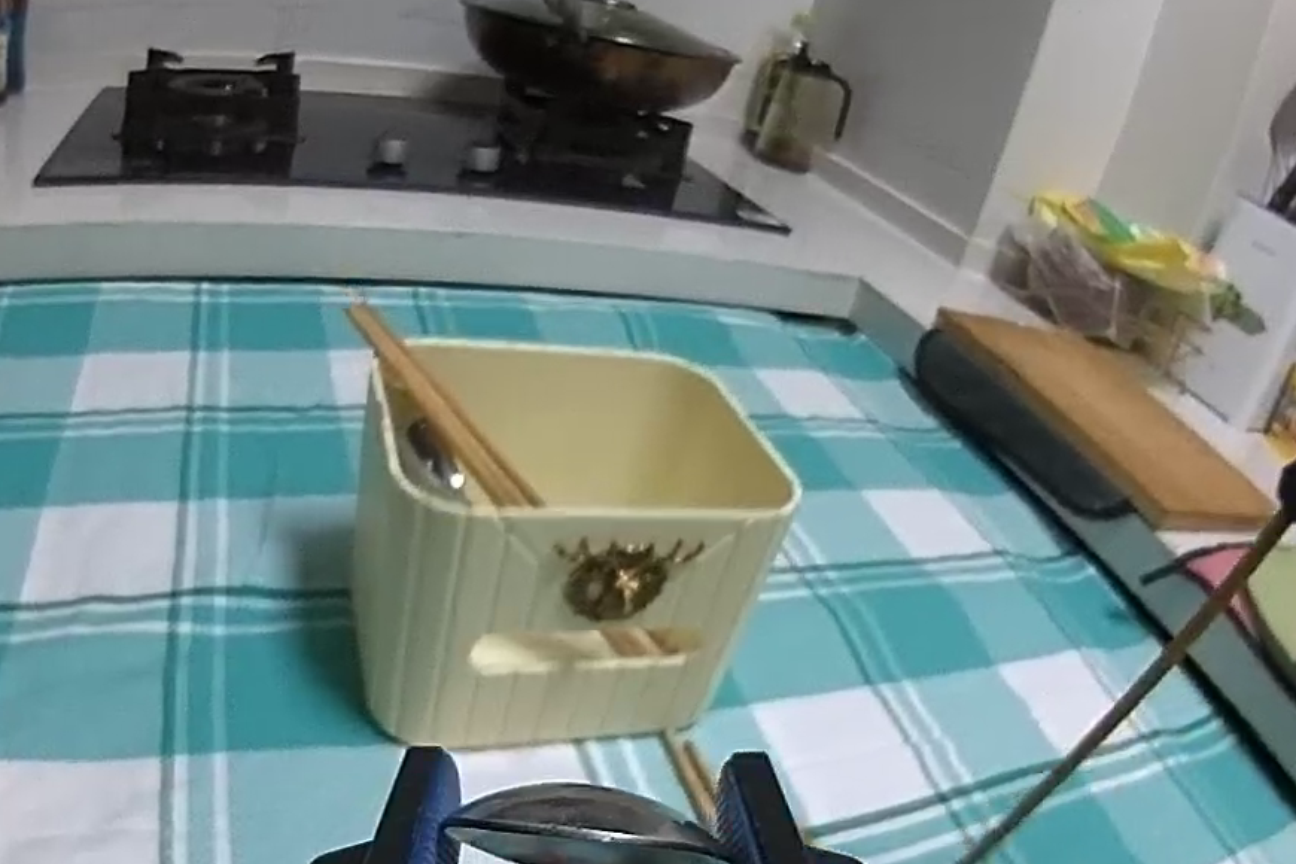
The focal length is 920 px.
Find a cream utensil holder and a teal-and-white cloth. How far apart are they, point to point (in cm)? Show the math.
Cream utensil holder: at (660, 522), depth ≈ 32.6 cm
Teal-and-white cloth: at (32, 711), depth ≈ 33.2 cm
Offset in the image plane ≈ 27.0 cm
Depth offset = 33.2 - 32.6 = 0.6 cm
Total distance = sqrt(offset in the image plane^2 + depth offset^2) = sqrt(27.0^2 + 0.6^2) = 27.0 cm
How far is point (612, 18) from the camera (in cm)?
86.9
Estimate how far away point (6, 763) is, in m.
0.310
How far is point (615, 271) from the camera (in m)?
0.785
